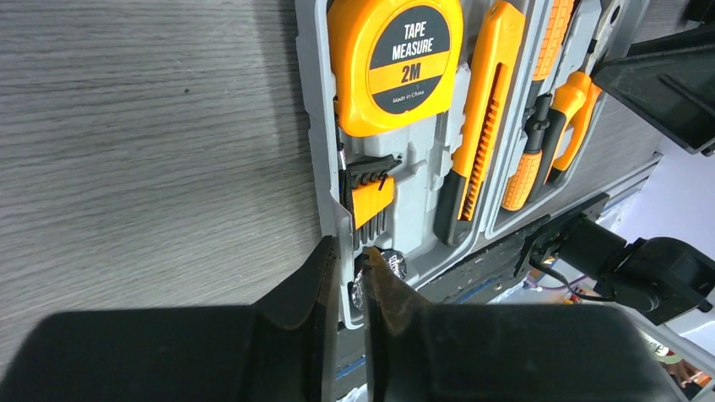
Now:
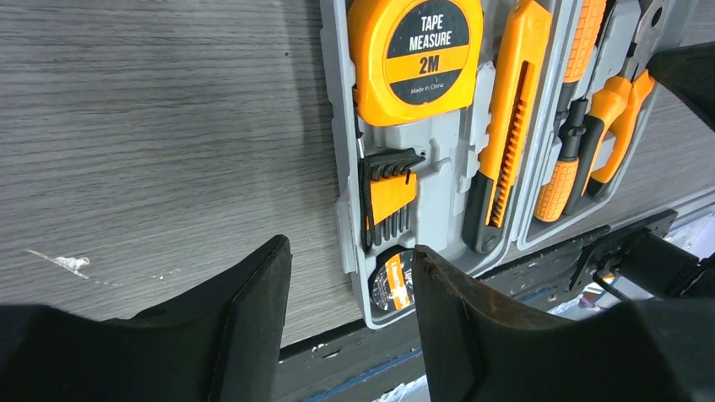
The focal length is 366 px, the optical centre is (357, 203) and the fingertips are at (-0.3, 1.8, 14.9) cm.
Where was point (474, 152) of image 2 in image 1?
[448, 152]
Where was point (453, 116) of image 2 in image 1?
[430, 119]
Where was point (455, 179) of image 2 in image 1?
[429, 178]
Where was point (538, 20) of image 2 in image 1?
[513, 22]
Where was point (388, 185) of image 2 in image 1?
[367, 192]
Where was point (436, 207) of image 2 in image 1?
[411, 208]
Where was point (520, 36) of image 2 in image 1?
[495, 39]
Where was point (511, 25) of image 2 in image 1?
[487, 28]
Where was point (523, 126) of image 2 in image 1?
[495, 125]
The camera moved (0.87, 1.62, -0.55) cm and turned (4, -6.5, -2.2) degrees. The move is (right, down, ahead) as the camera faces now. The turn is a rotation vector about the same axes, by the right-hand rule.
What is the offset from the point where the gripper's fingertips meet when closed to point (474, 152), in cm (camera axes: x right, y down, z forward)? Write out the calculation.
Same point in image 1: (448, 152)
Lens distortion: small
With the camera's turn undone = (448, 152) rotated by (-4, 6.5, 2.2) degrees = (494, 181)
Disparity in y = 181 - 152 = 29 px
Pixels from centre = 181 - 203 = -22 px
Depth = (focal length * move down - pixels from centre * move ahead) / disparity = (366 * 1.62 - (-22) * (-0.55)) / 29 = (592.92 - 12.1) / 29 = 580.82 / 29 = 20.0 cm
Right of the camera = (x - centre x) * depth / focal length = (474 - 357) * 20.0 / 366 = 6.4 cm
Down from the camera = (y - centre y) * depth / focal length = (152 - 203) * 20.0 / 366 = -2.8 cm
Offset = (right, down, depth) - fingertips = (6.4, -2.8, 20.0) - (-0.3, 1.8, 14.9) = (6.7, -4.6, 5.1) cm
Would the fingertips close on that exact spot? no
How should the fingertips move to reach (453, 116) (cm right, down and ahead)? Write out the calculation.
Same point in image 1: (430, 119)
Lens distortion: small
With the camera's turn undone = (430, 119) rotated by (-4, 6.5, 2.2) degrees = (476, 147)
Disparity in y = 147 - 116 = 31 px
Pixels from centre = 147 - 203 = -56 px
Depth = (focal length * move down - pixels from centre * move ahead) / disparity = (366 * 1.62 - (-56) * (-0.55)) / 31 = (592.92 - 30.8) / 31 = 562.12 / 31 = 18.1 cm
Right of the camera = (x - centre x) * depth / focal length = (453 - 357) * 18.1 / 366 = 4.7 cm
Down from the camera = (y - centre y) * depth / focal length = (116 - 203) * 18.1 / 366 = -4.3 cm
Offset = (right, down, depth) - fingertips = (4.7, -4.3, 18.1) - (-0.3, 1.8, 14.9) = (5.0, -6.1, 3.2) cm
Would the fingertips close on that exact spot? no
